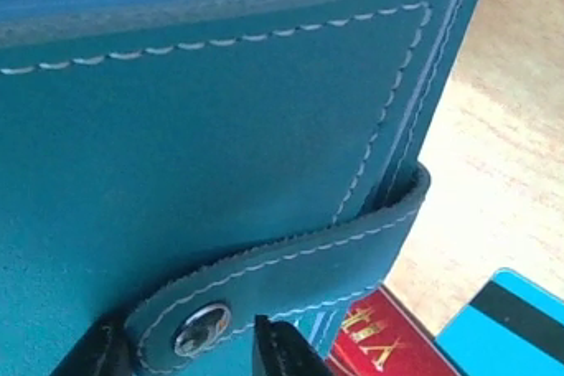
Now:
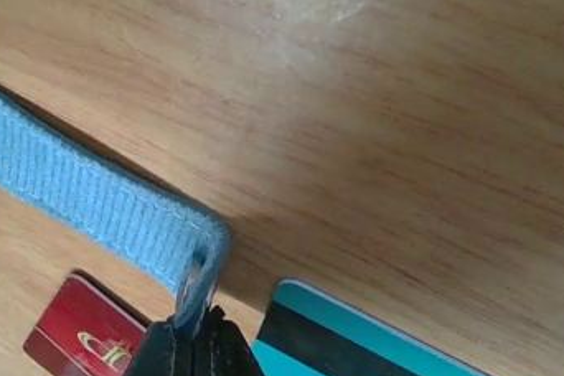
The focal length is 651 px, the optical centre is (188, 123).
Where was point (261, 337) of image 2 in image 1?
[472, 304]
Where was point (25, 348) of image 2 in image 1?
hidden
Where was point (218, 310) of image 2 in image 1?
on the gripper
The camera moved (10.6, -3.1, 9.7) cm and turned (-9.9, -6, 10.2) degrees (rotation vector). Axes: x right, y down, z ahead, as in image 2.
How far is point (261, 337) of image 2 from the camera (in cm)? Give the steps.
In image 1: (472, 304)
Lens distortion: small
Corrected for the turn = (472, 304) rotated by (9.9, 6, -10.2) degrees = (567, 134)
Parallax in x = 567 − 261 = 306 px
Pixels from centre = 567 − 188 = 379 px
Depth = (focal length × move right − pixels from centre × move ahead) / parallax = (651 × 10.6 − 379 × 9.7) / 306 = (6900.6 − 3676.3) / 306 = 3224.3 / 306 = 10.5 cm
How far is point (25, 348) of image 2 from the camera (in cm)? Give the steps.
In image 1: hidden, so can't triangulate
Depth by eye ≈ 15.7 cm
